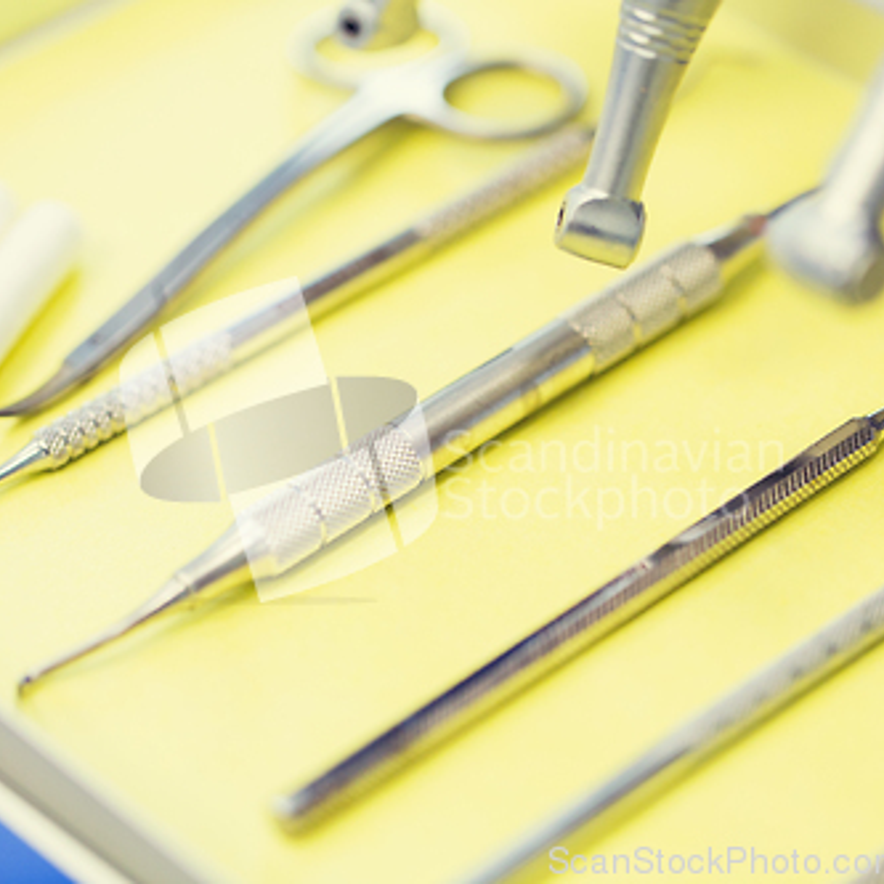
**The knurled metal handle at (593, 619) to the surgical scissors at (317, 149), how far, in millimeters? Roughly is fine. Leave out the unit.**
105

